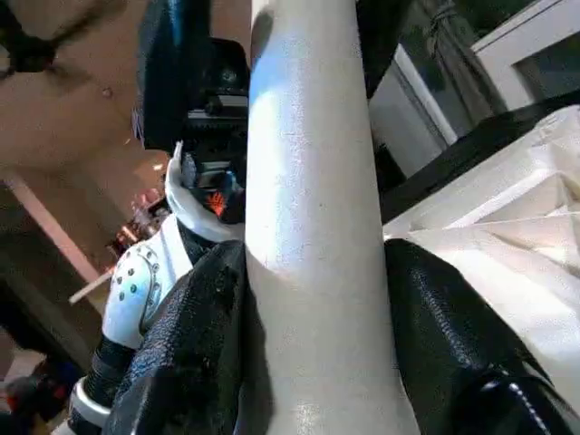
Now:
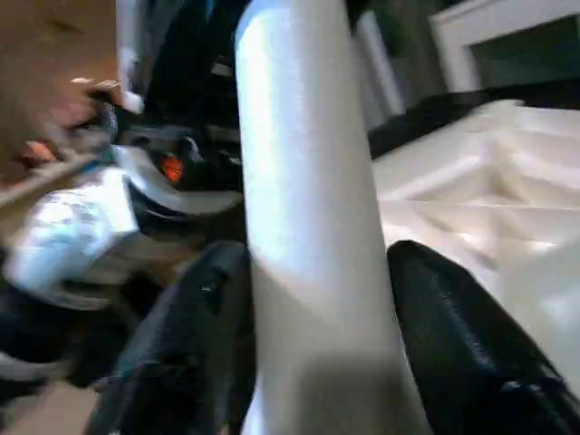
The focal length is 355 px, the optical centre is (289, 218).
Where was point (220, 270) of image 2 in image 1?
on the gripper
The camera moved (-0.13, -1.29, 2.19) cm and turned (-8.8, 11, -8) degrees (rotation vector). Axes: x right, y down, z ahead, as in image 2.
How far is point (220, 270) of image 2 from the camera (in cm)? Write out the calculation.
Same point in image 1: it moves with the camera, so can't triangulate
Estimated depth ≈ 8.1 cm
